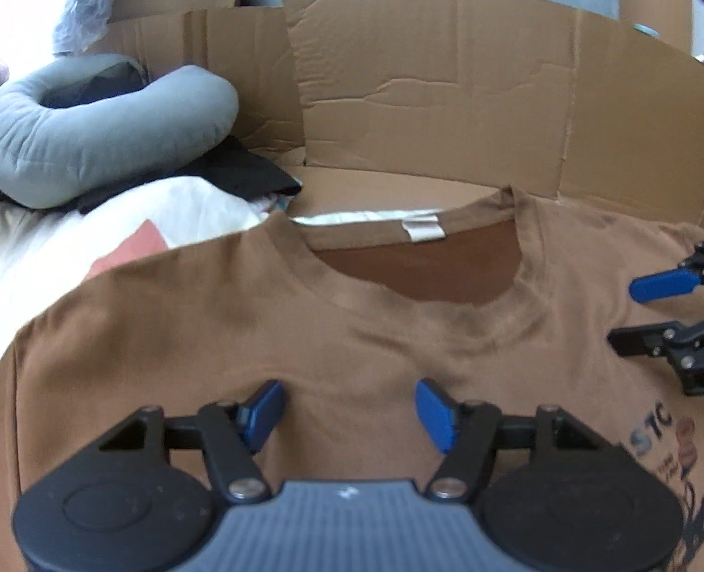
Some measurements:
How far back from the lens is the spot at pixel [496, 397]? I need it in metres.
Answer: 0.155 m
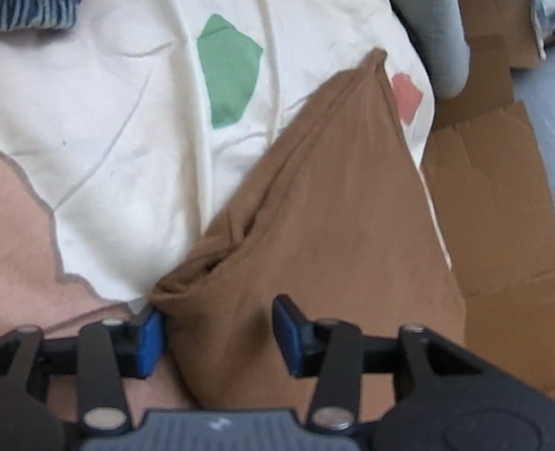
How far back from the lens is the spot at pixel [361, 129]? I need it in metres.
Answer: 0.291 m
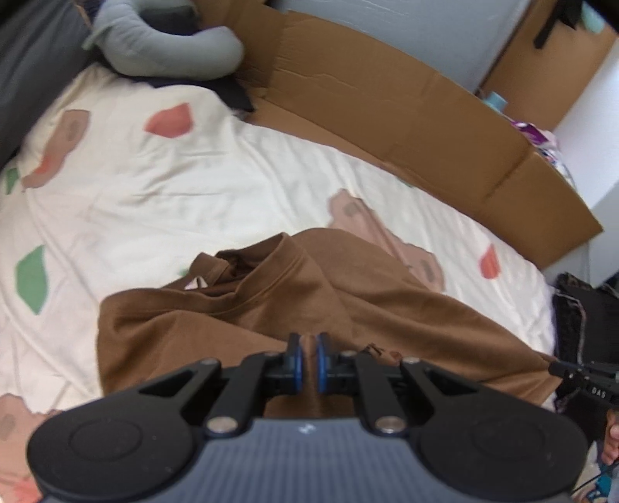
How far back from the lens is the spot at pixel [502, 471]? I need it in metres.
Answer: 0.035 m
